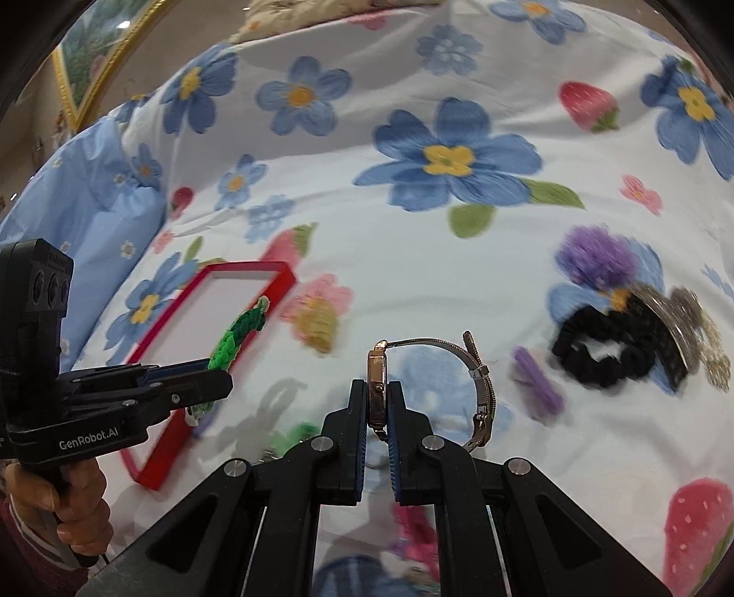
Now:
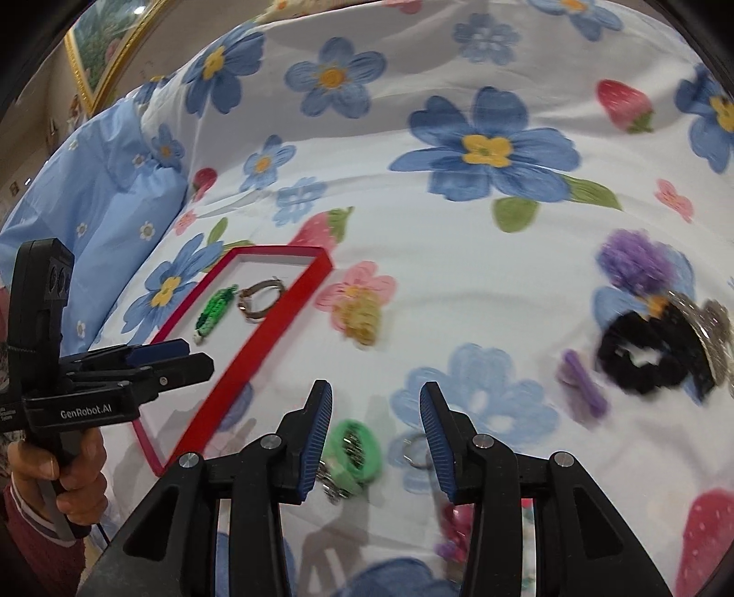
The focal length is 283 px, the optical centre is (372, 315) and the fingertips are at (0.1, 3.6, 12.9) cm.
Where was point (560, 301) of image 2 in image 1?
[514, 301]
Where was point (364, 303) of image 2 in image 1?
[320, 312]
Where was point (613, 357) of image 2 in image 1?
[569, 353]
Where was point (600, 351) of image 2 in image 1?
[556, 347]
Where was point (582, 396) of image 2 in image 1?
[536, 393]
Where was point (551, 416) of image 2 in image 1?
[503, 414]
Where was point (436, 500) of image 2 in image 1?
[385, 499]
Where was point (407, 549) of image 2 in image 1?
[361, 547]
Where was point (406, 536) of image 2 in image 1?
[358, 534]
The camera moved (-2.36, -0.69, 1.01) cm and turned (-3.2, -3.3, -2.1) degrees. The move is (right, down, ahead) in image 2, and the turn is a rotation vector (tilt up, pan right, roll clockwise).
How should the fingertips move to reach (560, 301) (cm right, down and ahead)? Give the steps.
Match in image 1: (514, 301)
Lens distortion: too large to triangulate
Depth by eye ~ 18.6 cm
Right of the camera ~ 14.7 cm
Down from the camera ~ -1.1 cm
Offset = (right, down, depth) - fingertips = (14.7, -1.1, 18.6) - (0.1, 3.6, 12.9) = (14.6, -4.7, 5.7) cm
Between the fingers? no
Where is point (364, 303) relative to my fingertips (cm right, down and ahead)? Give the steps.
Match in image 1: (320, 312)
Lens distortion: small
Corrected for the turn = (320, 312) rotated by (3.2, 3.3, 2.1) degrees = (337, 295)
Disparity in x = 337 - 364 = -27 px
Pixels from centre = 337 - 372 = -35 px
Depth = (focal length * move right - pixels from centre * move ahead) / disparity = (283 * (-2.36) - (-35) * 1.01) / (-27) = (-667.88 - (-35.35)) / (-27) = -632.53 / (-27) = 23.4 cm
Right of the camera = (x - centre x) * depth / focal length = (364 - 372) * 23.4 / 283 = -0.7 cm
Down from the camera = (y - centre y) * depth / focal length = (303 - 315) * 23.4 / 283 = -1.0 cm
Offset = (right, down, depth) - fingertips = (-0.7, -1.0, 23.4) - (0.1, 3.6, 12.9) = (-0.8, -4.6, 10.5) cm
Between the fingers? no
